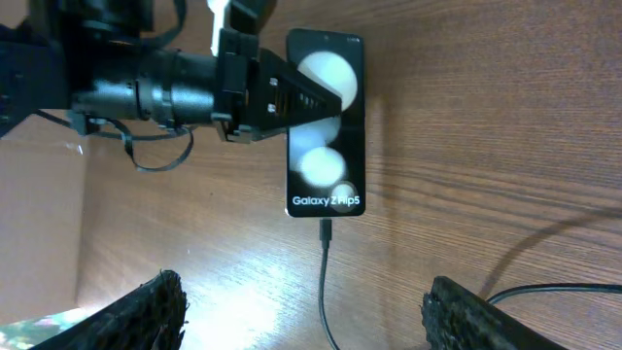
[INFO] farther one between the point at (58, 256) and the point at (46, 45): The point at (58, 256)
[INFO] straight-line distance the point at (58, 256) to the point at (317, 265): 74.3cm
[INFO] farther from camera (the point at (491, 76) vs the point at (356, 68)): The point at (356, 68)
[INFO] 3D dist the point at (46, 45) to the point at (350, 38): 21.9cm
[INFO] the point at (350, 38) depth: 27.9cm
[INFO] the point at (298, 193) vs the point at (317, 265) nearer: The point at (298, 193)
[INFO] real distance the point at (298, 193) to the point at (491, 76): 17.6cm
